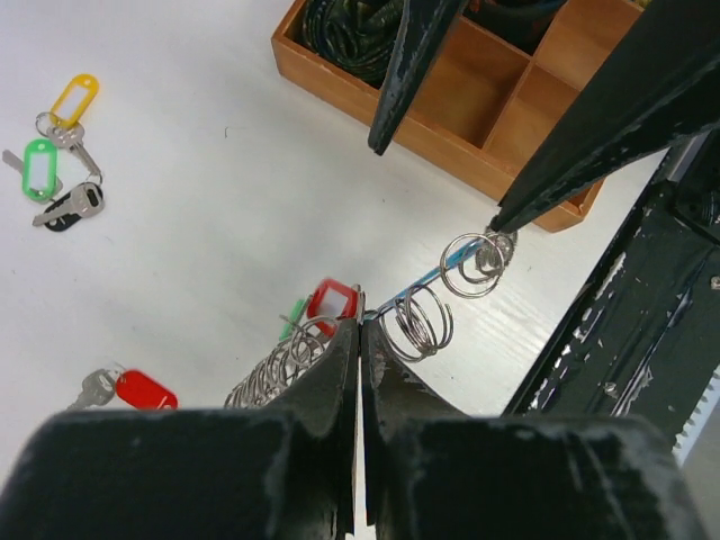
width of the oblong green plastic key tag at (41,152) in scene: 23 millimeters
the red-tagged key at (136,388) depth (from camera): 321 millimeters
camera depth of the oblong green plastic key tag at (41,152): 337 millimeters
